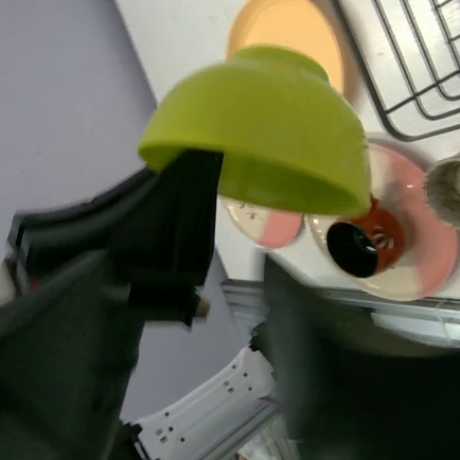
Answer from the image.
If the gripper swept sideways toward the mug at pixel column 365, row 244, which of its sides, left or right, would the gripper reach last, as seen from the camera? right
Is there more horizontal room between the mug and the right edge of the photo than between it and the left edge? no
